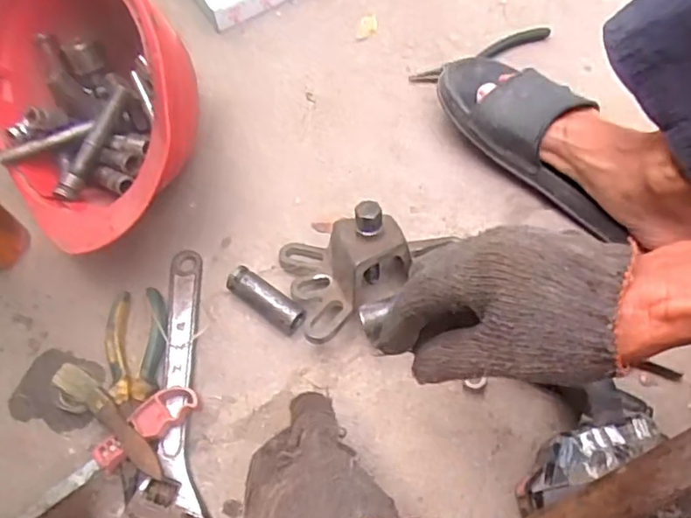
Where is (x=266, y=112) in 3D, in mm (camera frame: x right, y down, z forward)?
(-89, -165, 697)

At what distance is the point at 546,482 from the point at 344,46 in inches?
20.21

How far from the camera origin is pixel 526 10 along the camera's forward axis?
0.741 meters

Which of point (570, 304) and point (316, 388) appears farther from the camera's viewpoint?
point (316, 388)

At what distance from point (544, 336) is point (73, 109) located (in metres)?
0.531

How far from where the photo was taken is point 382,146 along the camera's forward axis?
2.215ft

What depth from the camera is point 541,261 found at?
31.7 cm

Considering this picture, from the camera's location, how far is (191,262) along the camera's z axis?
0.613 meters

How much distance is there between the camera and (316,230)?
62.7 cm

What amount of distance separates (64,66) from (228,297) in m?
0.297

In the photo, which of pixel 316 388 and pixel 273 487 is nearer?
pixel 273 487

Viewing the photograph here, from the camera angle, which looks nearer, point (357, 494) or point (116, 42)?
point (357, 494)

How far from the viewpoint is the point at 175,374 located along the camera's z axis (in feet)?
1.843

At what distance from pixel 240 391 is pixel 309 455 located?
0.190 m

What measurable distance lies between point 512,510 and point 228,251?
1.149 ft

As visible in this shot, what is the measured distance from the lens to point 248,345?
0.578 meters

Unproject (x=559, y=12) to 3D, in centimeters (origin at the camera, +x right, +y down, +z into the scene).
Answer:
(25.4, -29.2, 73.6)

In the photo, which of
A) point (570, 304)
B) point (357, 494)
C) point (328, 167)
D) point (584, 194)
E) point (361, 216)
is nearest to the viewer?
point (570, 304)

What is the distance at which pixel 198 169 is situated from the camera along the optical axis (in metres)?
0.650

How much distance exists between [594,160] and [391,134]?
217mm

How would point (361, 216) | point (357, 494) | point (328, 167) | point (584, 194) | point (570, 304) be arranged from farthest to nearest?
point (328, 167)
point (584, 194)
point (361, 216)
point (357, 494)
point (570, 304)

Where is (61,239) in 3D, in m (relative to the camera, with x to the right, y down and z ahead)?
(-0.255, -0.018, 0.556)

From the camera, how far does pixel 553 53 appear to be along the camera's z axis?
717mm
